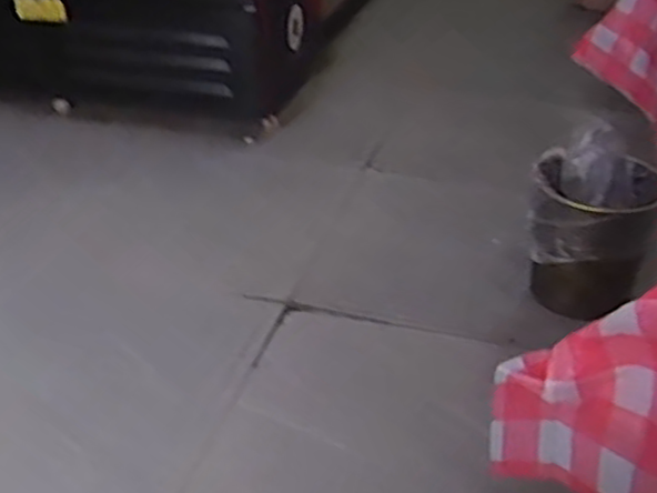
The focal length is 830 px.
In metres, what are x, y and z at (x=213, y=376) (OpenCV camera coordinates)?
(-0.194, 0.220, 1.397)

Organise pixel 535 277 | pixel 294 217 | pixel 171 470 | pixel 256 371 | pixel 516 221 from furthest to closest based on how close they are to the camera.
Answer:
1. pixel 294 217
2. pixel 516 221
3. pixel 535 277
4. pixel 256 371
5. pixel 171 470

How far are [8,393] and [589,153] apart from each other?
1.17 metres

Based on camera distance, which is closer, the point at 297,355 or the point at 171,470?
the point at 171,470

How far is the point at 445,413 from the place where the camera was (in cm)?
136.8

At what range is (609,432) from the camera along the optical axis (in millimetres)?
624

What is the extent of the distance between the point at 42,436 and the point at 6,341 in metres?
0.24

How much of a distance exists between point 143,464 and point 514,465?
71.0 centimetres

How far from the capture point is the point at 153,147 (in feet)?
6.75

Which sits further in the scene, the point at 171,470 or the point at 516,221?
the point at 516,221

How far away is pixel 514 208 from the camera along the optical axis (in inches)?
74.00

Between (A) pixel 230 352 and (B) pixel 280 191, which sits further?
(B) pixel 280 191

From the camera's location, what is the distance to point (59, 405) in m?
1.33

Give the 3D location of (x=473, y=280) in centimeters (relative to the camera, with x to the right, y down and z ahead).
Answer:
(29.5, 6.9, 167.8)

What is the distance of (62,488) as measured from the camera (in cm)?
121.6

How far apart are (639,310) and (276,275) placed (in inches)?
59.49

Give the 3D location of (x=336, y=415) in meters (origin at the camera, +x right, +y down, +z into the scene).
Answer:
(0.014, 0.276, 1.345)

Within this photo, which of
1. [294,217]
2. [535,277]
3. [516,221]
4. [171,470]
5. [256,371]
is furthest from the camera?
[294,217]

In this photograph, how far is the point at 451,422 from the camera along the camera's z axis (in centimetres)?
135.5

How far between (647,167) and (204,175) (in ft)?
3.40

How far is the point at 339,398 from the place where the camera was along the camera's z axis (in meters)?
1.38

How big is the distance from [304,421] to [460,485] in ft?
0.86

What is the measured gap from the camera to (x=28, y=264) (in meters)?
1.62
